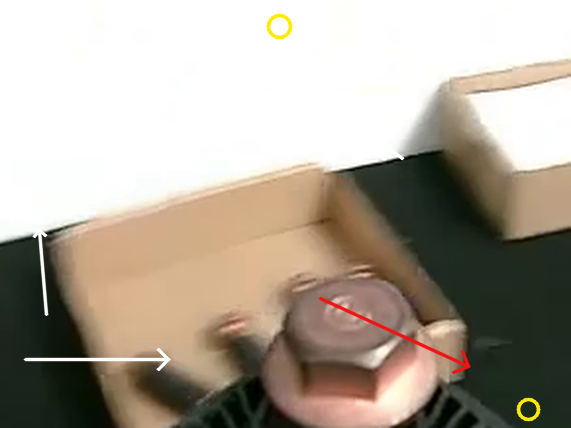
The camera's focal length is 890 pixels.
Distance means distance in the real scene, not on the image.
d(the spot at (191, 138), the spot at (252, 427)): 420 mm
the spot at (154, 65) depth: 486 mm
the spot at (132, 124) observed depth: 504 mm
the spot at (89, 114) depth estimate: 493 mm
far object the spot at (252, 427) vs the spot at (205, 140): the spot at (205, 140)
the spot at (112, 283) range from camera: 470 mm
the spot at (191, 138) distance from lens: 520 mm
